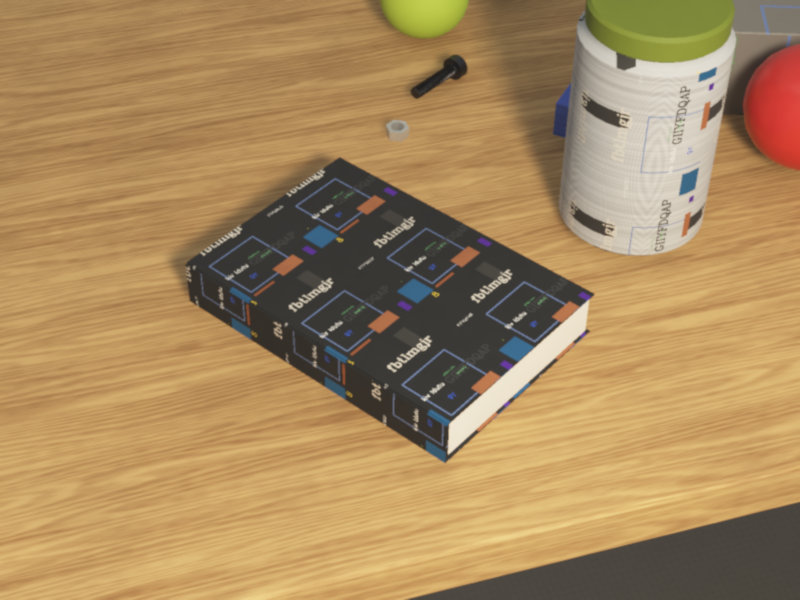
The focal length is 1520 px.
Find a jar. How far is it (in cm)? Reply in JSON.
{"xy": [644, 121], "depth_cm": 79.0}
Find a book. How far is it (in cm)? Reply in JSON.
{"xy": [391, 304], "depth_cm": 78.8}
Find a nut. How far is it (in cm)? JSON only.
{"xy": [397, 130], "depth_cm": 94.5}
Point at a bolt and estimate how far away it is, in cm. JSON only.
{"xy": [448, 71], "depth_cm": 97.6}
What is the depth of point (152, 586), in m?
0.689
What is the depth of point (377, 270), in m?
0.807
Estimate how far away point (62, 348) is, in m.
0.801
